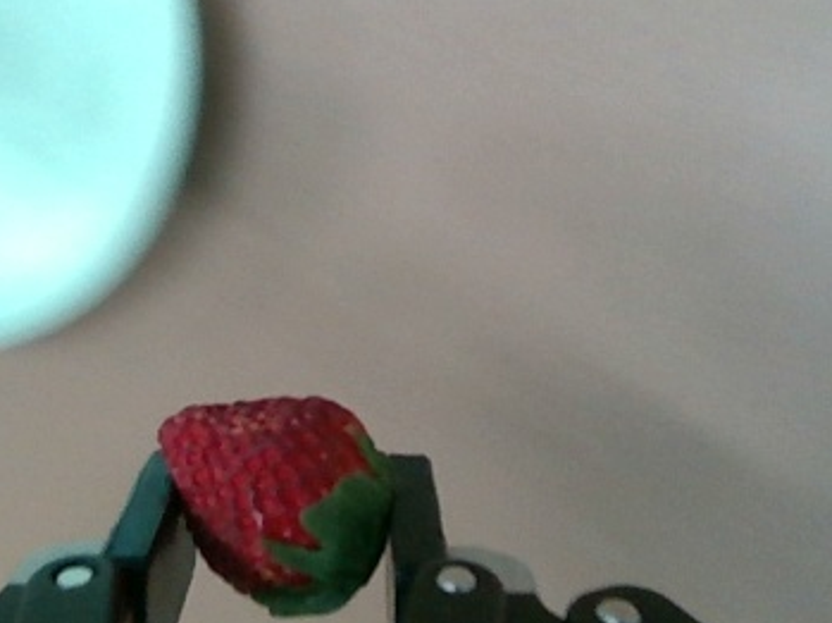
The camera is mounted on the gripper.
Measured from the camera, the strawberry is 0.129 meters away.
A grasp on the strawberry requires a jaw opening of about 0.030 meters.
